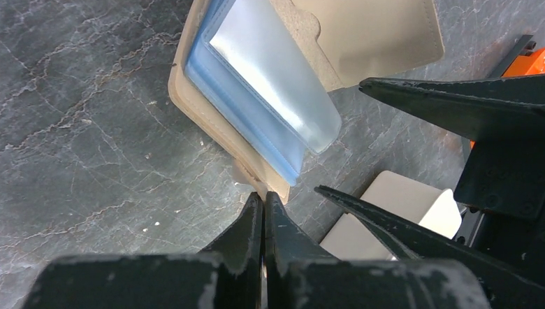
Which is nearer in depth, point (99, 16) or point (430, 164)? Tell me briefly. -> Point (99, 16), it seems.
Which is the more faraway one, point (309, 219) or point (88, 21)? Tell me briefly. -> Point (309, 219) is more distant.
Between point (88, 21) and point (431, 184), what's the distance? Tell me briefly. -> 390 mm
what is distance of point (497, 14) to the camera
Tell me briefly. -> It's roughly 302 mm from the lens.
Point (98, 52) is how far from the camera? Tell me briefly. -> I'd say 127 mm.
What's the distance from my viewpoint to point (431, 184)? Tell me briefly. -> Roughly 381 mm from the viewpoint.
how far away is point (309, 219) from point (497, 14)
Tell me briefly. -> Looks like 275 mm.
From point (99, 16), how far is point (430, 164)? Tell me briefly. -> I'd say 354 mm.
